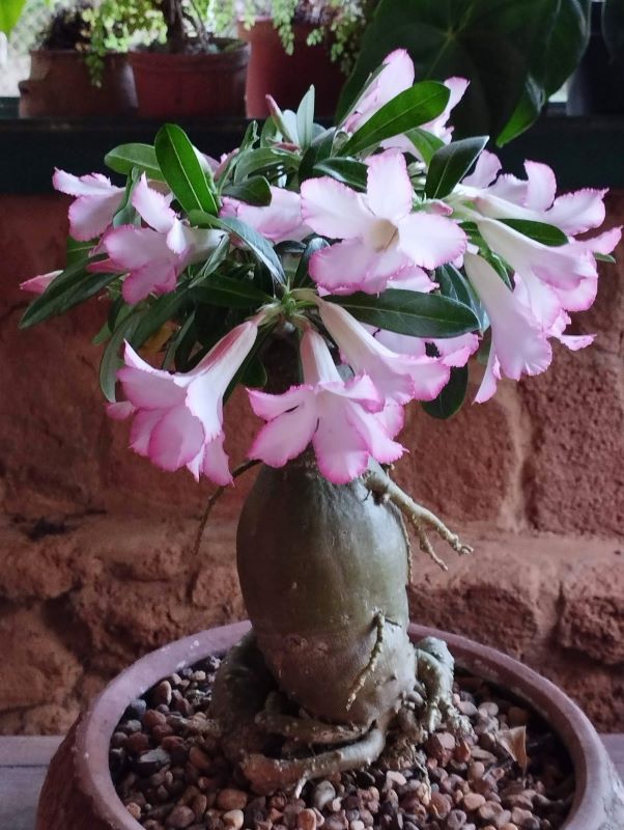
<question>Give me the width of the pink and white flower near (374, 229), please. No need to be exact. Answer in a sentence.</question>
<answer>I'd put it at 62 mm.</answer>
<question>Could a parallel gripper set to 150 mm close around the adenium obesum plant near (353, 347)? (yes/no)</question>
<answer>no</answer>
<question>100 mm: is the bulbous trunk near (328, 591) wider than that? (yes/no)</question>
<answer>no</answer>
